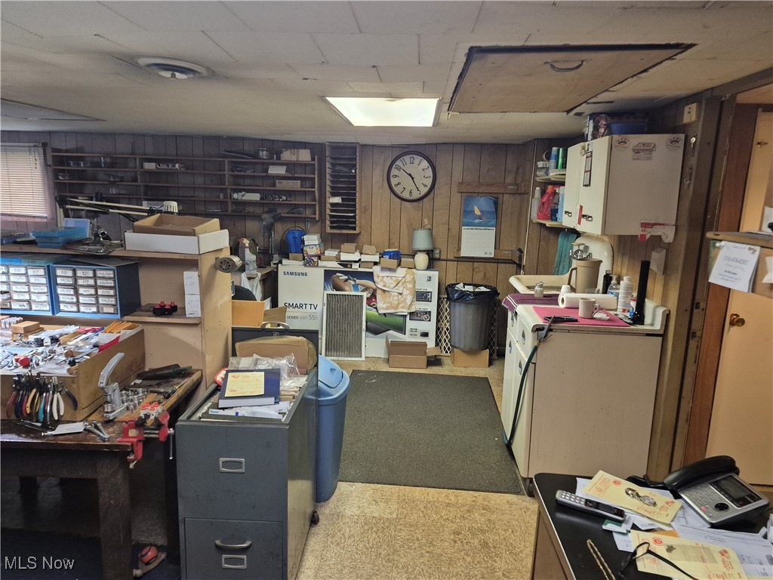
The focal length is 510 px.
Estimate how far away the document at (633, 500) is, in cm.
130.5
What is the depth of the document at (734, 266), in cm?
127.2
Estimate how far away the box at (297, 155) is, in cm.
476.5
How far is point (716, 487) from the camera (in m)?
1.26
